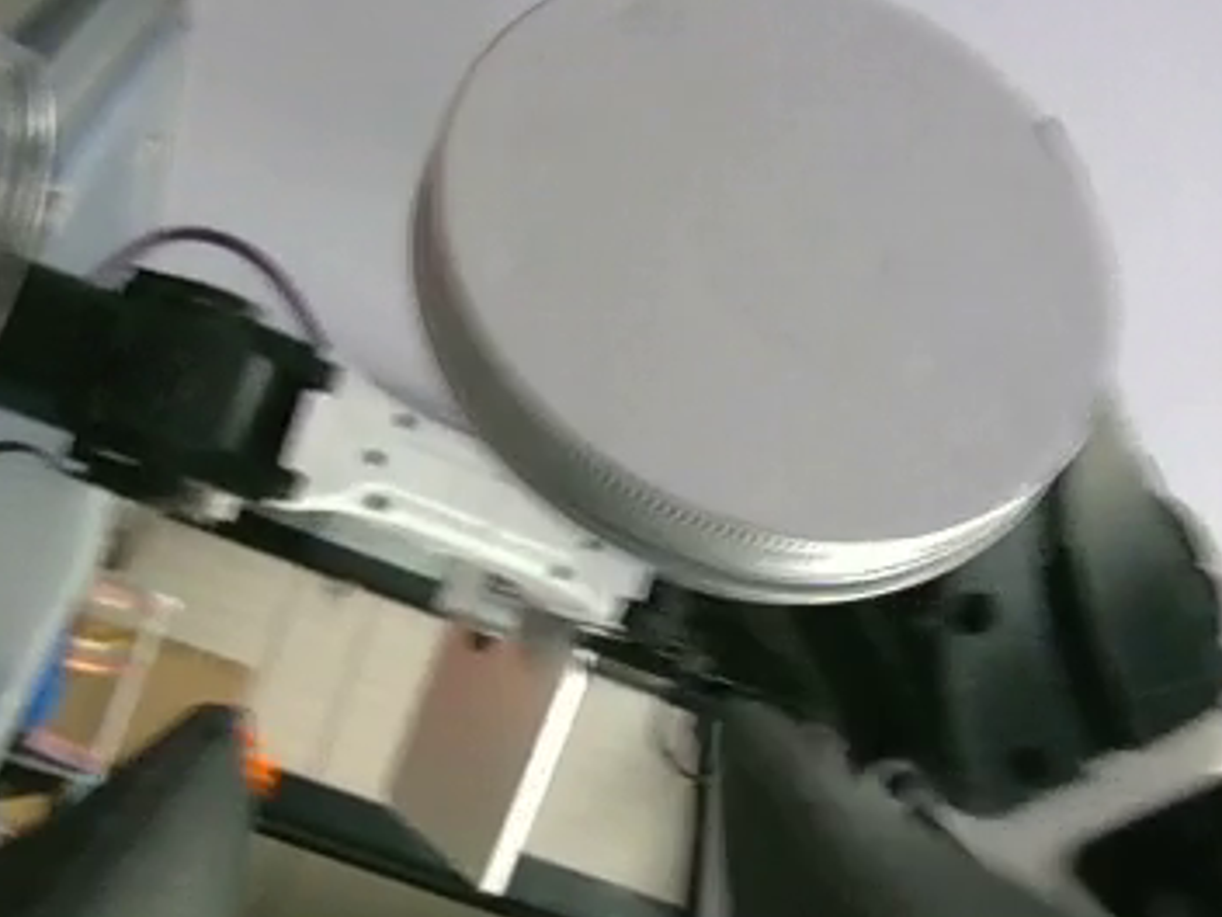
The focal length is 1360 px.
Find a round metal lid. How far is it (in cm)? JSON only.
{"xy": [768, 265], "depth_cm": 15.2}
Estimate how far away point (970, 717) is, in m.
0.238
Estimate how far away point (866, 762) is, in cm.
26.1
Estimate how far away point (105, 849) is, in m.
0.098
